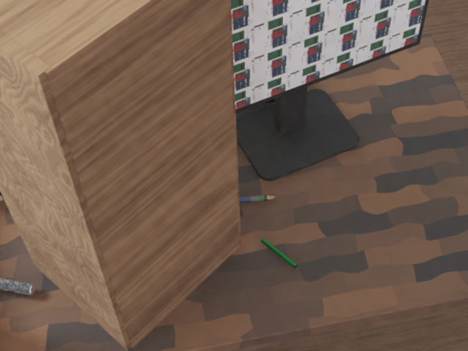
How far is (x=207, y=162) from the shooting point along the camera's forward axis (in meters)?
1.150

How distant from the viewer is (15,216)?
126.6 cm

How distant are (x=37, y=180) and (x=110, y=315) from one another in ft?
0.961

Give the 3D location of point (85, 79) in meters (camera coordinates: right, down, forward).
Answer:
(-0.158, -0.102, 0.840)

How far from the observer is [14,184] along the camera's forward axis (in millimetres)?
1138

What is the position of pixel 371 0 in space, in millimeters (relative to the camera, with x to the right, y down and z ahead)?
(238, -303, 1368)

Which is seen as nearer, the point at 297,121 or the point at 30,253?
the point at 30,253

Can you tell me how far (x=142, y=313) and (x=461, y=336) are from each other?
3.880ft

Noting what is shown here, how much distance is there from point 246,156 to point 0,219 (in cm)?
47.9

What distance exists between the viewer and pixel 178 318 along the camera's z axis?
1.336 meters

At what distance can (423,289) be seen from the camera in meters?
1.354

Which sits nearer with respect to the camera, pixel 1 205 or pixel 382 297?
pixel 382 297

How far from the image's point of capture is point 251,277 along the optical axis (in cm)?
137.9

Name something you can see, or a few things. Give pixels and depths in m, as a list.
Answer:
- monitor [303, 58]: 1.402 m

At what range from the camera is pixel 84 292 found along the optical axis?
125.6 cm

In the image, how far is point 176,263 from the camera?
1257 mm

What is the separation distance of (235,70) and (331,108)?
0.319 metres

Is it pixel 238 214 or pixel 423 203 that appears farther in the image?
pixel 423 203
